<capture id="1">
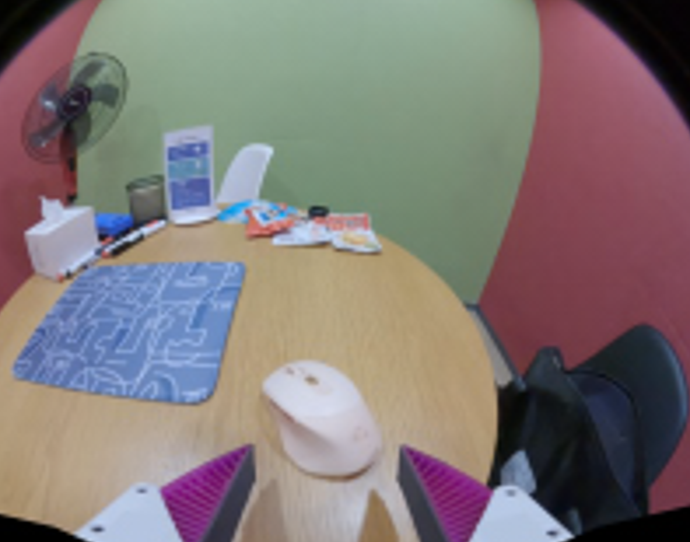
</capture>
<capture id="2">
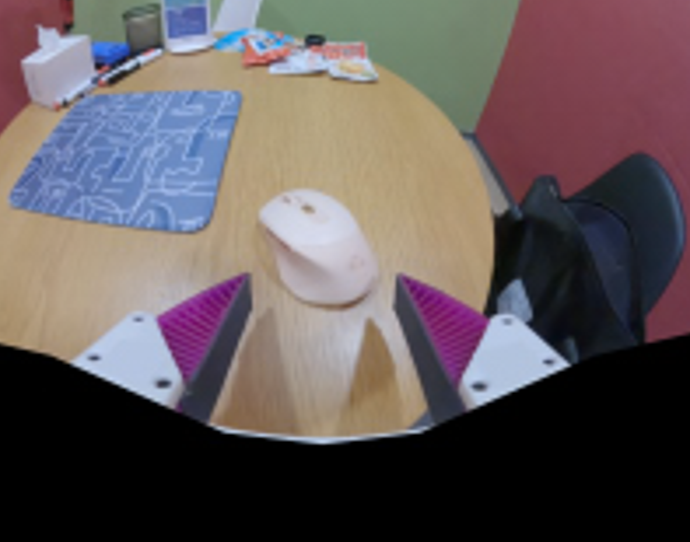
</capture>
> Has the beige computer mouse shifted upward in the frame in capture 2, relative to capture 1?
yes
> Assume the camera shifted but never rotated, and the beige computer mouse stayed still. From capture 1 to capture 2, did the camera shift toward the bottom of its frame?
yes
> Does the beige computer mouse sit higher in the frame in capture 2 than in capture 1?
yes
